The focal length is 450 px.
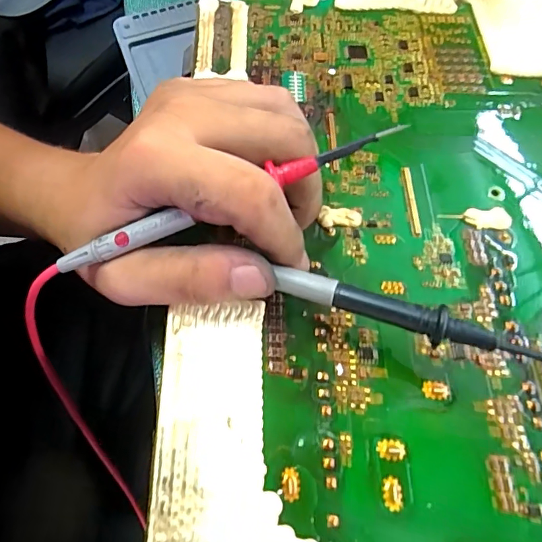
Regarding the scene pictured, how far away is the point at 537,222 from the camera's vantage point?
198mm

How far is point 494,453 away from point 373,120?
0.450 ft

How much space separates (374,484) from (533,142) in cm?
16.1

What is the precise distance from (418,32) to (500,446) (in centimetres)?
19.5

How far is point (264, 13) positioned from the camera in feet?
0.763

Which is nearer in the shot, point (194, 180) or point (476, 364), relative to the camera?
point (194, 180)

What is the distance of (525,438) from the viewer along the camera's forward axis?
16.8cm

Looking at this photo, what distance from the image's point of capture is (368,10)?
23.7cm

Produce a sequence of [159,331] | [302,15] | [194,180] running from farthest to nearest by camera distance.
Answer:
[302,15] → [159,331] → [194,180]

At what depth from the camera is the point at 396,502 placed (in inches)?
6.16

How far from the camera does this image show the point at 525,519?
160 millimetres

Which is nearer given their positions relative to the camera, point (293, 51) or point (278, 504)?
point (278, 504)

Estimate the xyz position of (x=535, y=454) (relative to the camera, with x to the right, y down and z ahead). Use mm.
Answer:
(81, 56, 167)

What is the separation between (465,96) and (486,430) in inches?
5.83

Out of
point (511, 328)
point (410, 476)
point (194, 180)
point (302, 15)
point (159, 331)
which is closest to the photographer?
point (194, 180)

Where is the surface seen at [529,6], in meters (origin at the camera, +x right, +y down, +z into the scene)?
(0.138, -0.146, 0.249)

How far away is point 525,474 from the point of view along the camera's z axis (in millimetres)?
165

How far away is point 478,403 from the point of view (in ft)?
0.559

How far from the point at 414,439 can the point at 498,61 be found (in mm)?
186

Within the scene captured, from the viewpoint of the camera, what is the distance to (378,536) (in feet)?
0.501

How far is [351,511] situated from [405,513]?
16 millimetres

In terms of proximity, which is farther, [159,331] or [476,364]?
[159,331]

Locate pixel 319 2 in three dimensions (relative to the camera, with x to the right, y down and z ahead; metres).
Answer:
(0.026, -0.152, 0.239)
